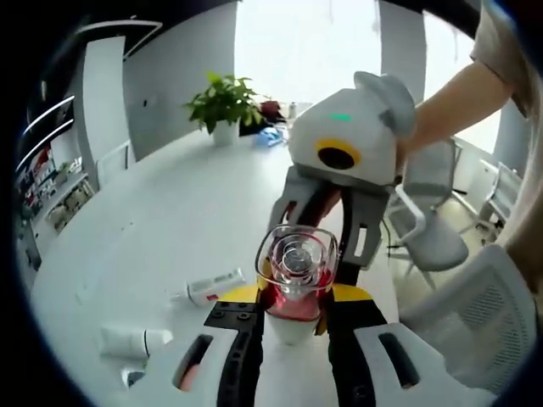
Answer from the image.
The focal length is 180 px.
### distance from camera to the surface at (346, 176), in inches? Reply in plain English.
The camera sees the surface at (346, 176) at a depth of 4.8 inches.

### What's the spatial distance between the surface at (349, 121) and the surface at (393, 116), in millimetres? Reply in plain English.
Measured in 3D, the distance from the surface at (349, 121) to the surface at (393, 116) is 29 millimetres.

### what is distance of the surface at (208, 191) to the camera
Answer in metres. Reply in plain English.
The surface at (208, 191) is at a depth of 0.448 metres.

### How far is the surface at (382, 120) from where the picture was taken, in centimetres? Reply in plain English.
The z-distance from the camera to the surface at (382, 120) is 8.1 centimetres.

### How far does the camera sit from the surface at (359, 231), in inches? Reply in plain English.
Seen from the camera, the surface at (359, 231) lies at a depth of 5.1 inches.

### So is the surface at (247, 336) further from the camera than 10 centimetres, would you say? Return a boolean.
false

